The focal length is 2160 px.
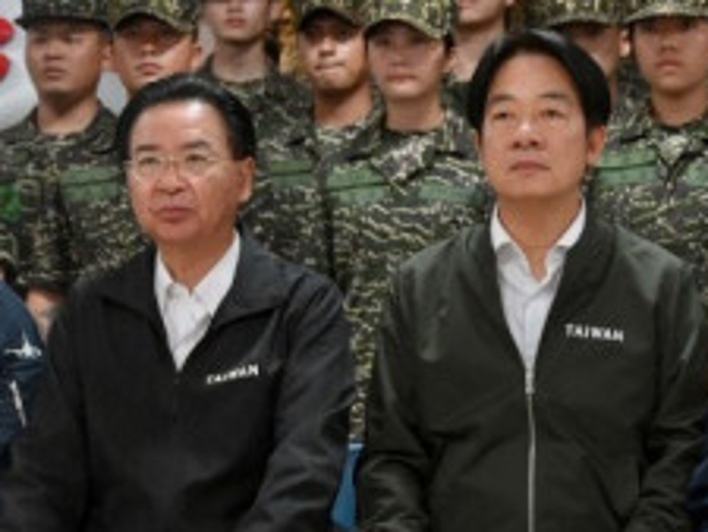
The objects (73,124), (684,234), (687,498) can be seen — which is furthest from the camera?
(73,124)

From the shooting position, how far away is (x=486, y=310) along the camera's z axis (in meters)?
3.46

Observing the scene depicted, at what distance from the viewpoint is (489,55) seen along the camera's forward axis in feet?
11.6

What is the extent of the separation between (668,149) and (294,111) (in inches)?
48.5

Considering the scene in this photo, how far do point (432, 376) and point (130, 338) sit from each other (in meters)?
0.50

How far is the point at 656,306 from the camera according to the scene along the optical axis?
3.43m

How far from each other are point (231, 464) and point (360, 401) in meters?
1.04

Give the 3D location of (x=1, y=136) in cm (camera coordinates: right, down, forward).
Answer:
(-86, -32, 535)

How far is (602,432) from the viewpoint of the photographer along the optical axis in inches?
133

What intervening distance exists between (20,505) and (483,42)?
241cm

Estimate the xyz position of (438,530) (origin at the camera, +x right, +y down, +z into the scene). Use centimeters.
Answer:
(13, 41, 341)

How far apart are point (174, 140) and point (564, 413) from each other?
78cm

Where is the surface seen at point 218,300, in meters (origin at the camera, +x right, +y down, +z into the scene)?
(-0.22, 0.06, 3.55)

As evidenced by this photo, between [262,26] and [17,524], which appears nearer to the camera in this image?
[17,524]

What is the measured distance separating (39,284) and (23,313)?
3.73ft

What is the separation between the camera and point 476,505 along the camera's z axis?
337cm

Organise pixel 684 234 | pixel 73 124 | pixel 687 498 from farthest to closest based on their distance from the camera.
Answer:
pixel 73 124 → pixel 684 234 → pixel 687 498

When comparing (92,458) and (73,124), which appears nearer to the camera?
(92,458)

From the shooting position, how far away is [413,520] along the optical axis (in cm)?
336

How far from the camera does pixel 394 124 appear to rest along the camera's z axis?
4795 millimetres

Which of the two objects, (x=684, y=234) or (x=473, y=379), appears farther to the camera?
(x=684, y=234)

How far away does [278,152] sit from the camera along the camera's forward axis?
5.00 meters

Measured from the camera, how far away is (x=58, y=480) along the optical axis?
11.5 ft
